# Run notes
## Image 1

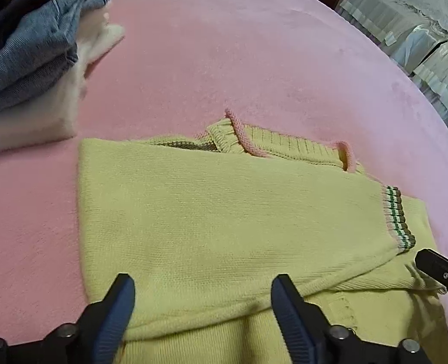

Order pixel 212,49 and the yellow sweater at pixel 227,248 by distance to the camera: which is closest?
The yellow sweater at pixel 227,248
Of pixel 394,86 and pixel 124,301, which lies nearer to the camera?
Pixel 124,301
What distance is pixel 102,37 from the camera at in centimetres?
Around 26.6 centimeters
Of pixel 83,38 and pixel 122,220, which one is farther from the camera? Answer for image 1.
Pixel 83,38
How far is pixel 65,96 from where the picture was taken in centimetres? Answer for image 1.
Around 17.5 centimeters
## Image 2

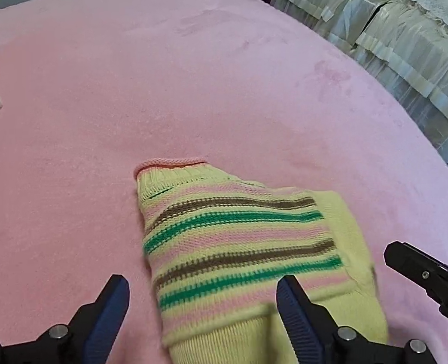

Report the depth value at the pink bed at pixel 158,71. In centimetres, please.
Around 40.2 centimeters
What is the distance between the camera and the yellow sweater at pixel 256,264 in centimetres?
Around 16.4 centimeters
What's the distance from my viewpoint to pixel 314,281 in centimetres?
Around 16.4 centimeters
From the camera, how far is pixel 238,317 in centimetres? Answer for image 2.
Around 13.8 centimeters
